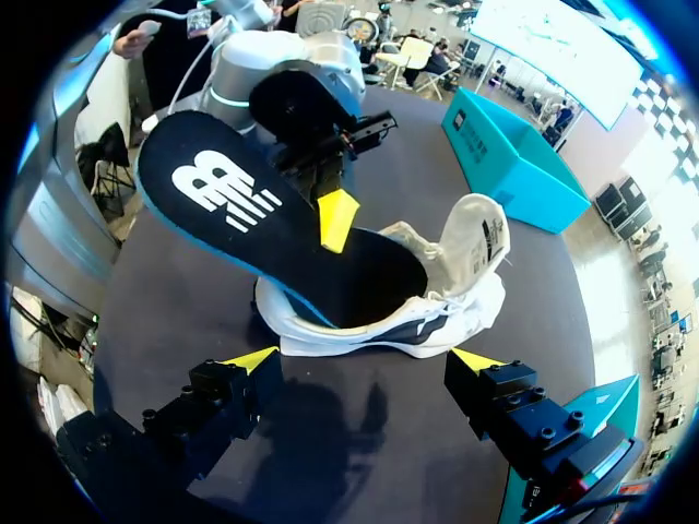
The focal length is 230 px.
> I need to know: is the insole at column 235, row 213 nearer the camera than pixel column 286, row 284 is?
Yes
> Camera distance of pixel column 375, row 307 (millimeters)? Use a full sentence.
The range from the camera to pixel column 375, row 307 is 187 mm.
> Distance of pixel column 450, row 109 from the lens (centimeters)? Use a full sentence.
In camera coordinates, pixel column 450, row 109 has a depth of 50.4 cm.
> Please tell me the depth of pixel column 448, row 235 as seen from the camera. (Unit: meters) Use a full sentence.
The camera is separated from pixel column 448, row 235 by 0.187 m.
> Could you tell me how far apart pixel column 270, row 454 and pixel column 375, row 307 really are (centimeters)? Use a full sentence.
Pixel column 270, row 454 and pixel column 375, row 307 are 20.1 cm apart.
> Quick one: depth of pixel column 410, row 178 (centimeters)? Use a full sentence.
Pixel column 410, row 178 is at a depth of 40.0 cm.
